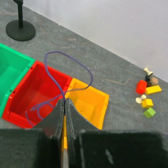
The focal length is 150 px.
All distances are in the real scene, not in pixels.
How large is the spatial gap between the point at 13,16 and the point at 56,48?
24.6cm

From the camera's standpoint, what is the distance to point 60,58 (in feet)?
1.902

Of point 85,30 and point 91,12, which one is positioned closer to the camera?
point 91,12

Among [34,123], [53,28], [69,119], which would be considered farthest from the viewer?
[53,28]

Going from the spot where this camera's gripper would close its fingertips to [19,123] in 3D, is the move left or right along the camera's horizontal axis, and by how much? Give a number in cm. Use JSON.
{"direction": "left", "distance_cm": 14.5}

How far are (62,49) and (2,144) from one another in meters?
0.602

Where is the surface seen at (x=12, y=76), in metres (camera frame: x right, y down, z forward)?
(-0.230, -0.025, 0.464)

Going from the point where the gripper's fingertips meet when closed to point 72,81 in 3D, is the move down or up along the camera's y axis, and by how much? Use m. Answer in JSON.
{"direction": "up", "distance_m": 0.025}

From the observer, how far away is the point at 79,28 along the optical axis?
2.233 ft

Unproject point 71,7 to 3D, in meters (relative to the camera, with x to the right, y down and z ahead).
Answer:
(-0.053, -0.319, 0.624)

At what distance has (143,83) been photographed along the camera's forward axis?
621 millimetres

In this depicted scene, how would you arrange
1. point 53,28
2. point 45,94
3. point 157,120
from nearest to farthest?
point 45,94 → point 157,120 → point 53,28

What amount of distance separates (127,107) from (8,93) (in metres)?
0.401

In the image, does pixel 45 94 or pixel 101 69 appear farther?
pixel 101 69

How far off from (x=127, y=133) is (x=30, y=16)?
74.4 cm

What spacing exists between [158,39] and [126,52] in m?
0.128

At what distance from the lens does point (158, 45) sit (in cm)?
62.0

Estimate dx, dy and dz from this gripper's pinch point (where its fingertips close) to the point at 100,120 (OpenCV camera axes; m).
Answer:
(0.060, 0.077, 0.253)

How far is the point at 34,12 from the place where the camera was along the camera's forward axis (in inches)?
26.75

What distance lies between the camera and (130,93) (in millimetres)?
602

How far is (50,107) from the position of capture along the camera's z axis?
453mm

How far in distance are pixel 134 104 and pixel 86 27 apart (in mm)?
380

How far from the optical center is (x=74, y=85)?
44.0 centimetres

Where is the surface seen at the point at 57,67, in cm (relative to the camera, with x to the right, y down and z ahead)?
(-9.8, -6.0, 54.9)

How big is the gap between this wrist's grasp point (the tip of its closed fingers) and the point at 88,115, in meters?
0.346

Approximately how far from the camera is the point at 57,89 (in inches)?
19.53

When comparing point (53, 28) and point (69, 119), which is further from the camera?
point (53, 28)
